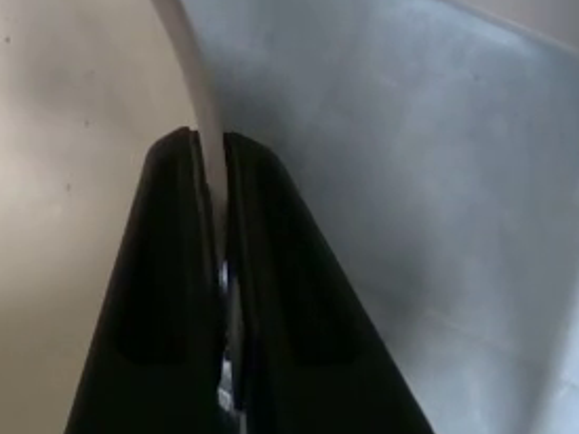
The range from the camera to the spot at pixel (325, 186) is 67 centimetres.
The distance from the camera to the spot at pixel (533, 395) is 68 centimetres.
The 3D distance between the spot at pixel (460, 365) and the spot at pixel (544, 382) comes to 7 centimetres.
